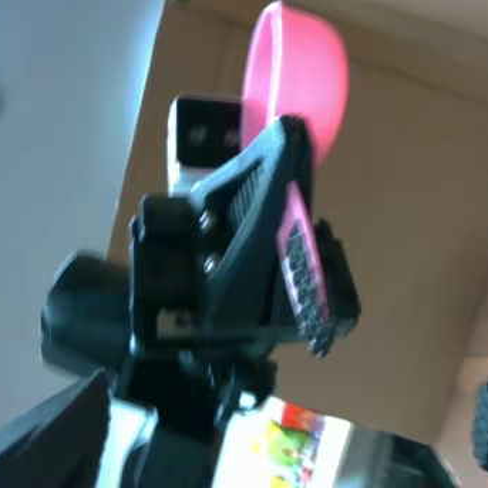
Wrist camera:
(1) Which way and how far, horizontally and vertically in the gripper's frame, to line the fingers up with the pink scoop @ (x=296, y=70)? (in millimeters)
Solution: left 2 millimeters, then up 54 millimeters
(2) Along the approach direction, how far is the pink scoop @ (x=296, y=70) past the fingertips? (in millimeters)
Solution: roughly 110 millimeters
